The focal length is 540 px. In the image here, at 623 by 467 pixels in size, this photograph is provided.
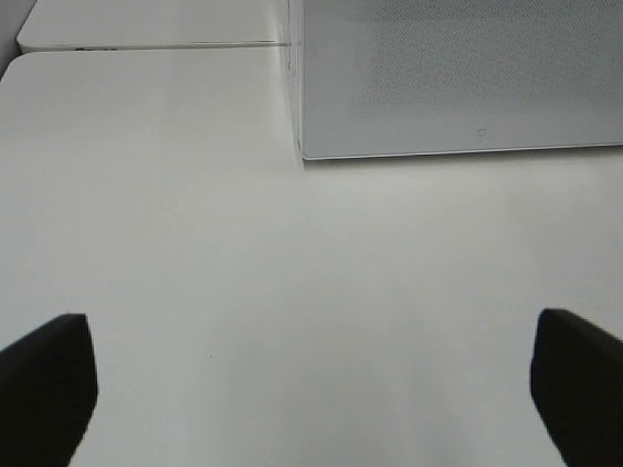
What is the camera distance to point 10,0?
663 millimetres

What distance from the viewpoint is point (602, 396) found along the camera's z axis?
0.10 meters

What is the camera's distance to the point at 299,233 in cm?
46.2

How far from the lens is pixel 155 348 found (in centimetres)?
39.6

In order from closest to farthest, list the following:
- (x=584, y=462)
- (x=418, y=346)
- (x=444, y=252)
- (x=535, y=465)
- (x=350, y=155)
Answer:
(x=584, y=462)
(x=535, y=465)
(x=418, y=346)
(x=444, y=252)
(x=350, y=155)

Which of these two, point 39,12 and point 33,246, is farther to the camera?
point 39,12

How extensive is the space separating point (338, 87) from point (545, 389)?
14.05 inches

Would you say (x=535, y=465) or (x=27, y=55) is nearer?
(x=535, y=465)

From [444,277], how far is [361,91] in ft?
0.54

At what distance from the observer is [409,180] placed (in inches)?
19.63

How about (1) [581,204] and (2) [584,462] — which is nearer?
(2) [584,462]

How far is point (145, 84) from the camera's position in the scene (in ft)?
1.99

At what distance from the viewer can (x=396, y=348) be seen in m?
0.39

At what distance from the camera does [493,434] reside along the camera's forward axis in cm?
35.0

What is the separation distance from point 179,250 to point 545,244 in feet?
0.99

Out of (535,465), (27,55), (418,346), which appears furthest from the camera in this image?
(27,55)

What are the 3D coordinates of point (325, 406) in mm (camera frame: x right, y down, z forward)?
(9, 114, 366)

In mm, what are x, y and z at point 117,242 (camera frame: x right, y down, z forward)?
(-162, 7, 460)

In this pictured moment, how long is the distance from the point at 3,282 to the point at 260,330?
0.21m

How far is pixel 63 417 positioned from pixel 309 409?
0.896 feet

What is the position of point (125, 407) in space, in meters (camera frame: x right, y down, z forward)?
(-0.122, 0.115, 0.369)

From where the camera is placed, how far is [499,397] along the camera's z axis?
367 mm

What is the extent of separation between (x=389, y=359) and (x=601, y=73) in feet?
0.96
